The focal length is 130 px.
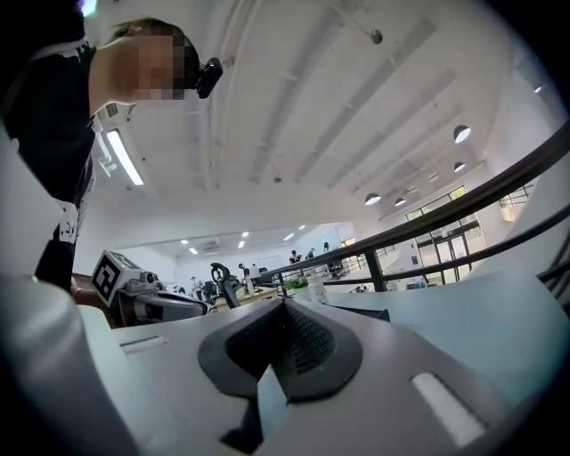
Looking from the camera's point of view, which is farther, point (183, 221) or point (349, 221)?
point (349, 221)

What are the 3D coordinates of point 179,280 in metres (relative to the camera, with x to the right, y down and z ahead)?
(-4.232, 1.993, 4.349)

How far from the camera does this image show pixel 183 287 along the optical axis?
171.34 inches

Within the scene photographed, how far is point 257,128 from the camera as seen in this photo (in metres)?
2.329

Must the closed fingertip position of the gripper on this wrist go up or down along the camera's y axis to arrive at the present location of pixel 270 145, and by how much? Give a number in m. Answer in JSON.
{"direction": "up", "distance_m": 2.036}

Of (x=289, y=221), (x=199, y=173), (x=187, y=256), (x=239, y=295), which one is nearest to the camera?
(x=239, y=295)

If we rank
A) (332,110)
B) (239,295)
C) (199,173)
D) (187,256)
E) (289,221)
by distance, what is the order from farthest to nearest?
(187,256) → (289,221) → (199,173) → (332,110) → (239,295)

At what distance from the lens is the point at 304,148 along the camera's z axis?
3.241 meters

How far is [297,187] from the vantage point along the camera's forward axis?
4.425 meters

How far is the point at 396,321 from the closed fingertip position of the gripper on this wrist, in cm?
42.6

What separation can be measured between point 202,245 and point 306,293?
5.379 metres

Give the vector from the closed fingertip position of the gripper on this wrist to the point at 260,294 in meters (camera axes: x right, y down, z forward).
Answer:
(-0.320, 0.770, 1.526)

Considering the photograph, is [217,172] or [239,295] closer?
[239,295]

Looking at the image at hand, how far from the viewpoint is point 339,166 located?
414.0cm

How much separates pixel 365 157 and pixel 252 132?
3.417 m

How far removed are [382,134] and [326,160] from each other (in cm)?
188.0

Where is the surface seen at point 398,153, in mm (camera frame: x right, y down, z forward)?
(3890, -2673, 3440)

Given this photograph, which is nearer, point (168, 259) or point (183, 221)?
point (183, 221)

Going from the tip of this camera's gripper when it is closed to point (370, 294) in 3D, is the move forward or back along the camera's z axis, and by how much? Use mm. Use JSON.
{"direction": "forward", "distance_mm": 475}

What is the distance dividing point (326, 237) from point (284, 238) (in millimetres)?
1709

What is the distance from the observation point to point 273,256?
212.93 inches

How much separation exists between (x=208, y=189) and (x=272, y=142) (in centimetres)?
201.8

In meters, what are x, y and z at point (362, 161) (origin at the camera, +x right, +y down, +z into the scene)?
(2.494, -2.245, 3.716)

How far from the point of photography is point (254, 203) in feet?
12.046

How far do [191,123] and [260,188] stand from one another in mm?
2455

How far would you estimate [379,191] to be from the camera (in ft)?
16.332

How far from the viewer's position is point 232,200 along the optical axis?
3.440 m
